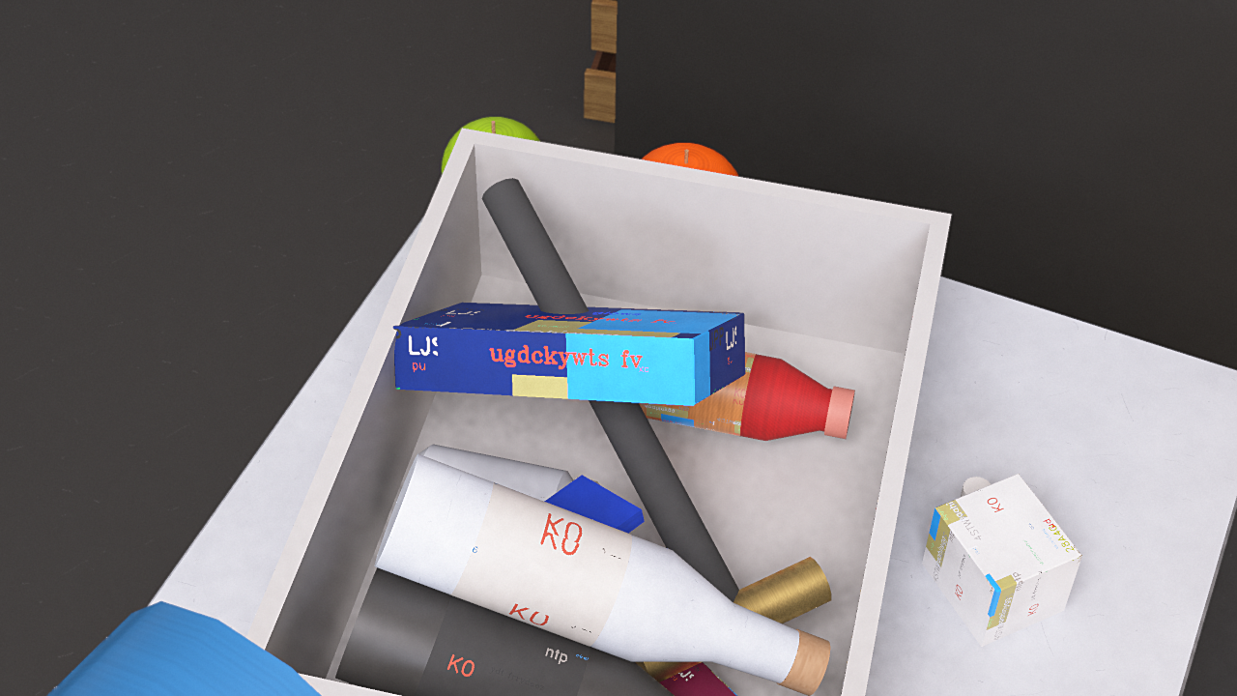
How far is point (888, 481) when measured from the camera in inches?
40.95

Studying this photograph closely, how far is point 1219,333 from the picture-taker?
1590 millimetres

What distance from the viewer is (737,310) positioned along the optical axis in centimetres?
126.0

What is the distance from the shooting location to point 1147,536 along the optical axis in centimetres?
116.7

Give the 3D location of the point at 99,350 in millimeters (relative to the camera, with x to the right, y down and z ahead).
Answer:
(-646, 3, 2469)

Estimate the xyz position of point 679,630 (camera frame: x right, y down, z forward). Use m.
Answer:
(0.030, 0.140, 0.985)

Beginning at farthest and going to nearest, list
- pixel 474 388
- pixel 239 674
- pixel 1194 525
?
1. pixel 1194 525
2. pixel 474 388
3. pixel 239 674

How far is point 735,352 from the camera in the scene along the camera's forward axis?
1105 millimetres

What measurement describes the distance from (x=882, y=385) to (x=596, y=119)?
1.560 meters

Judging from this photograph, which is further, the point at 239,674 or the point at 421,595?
the point at 421,595

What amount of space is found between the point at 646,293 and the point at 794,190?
0.448ft

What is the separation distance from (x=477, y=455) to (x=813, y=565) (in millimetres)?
201

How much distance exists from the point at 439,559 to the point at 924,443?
36.9cm

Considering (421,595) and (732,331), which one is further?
(732,331)

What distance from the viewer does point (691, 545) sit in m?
1.074

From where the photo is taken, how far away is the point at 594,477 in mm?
1186

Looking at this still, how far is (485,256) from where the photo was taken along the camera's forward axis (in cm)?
127.7
